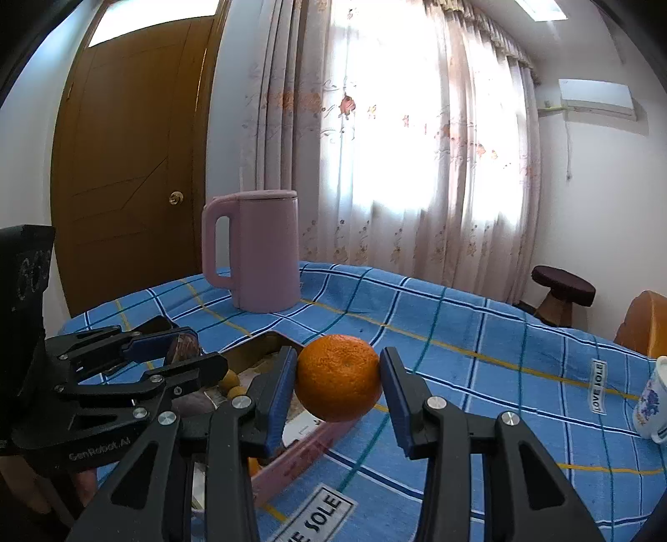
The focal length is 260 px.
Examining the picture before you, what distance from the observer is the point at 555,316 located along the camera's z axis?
139.6 cm

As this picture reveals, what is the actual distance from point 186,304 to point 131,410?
0.41 meters

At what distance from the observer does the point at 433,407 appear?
2.83 inches

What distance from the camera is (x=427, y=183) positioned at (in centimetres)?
124.7

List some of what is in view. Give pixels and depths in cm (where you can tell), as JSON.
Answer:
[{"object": "blue checked tablecloth", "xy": [480, 375], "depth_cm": 29.3}, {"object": "patterned cup", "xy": [653, 407]}, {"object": "dark brown fruit", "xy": [182, 347], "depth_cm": 13.1}, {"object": "metal tray", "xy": [292, 459], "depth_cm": 15.8}, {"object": "orange mandarin", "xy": [339, 377], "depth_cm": 10.9}, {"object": "pink kettle", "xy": [267, 254], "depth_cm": 42.6}]

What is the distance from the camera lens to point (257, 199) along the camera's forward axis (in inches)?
15.23

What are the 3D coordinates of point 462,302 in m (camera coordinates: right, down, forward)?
(0.209, 0.026, 0.385)

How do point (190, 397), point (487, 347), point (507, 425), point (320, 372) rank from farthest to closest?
point (487, 347) > point (190, 397) > point (320, 372) > point (507, 425)

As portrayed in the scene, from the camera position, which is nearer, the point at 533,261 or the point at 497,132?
the point at 497,132

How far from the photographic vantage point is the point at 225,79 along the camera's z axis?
2.408 ft

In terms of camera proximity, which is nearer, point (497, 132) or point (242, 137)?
point (242, 137)

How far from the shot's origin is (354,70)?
0.86 metres

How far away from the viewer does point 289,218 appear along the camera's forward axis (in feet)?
1.39

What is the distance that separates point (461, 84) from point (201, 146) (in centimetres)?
148.5

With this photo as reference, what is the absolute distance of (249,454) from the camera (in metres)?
0.06

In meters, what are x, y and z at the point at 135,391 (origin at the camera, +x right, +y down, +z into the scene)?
(-0.093, 0.048, 0.084)

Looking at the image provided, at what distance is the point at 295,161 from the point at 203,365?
1.01m

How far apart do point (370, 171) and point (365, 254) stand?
1.362ft
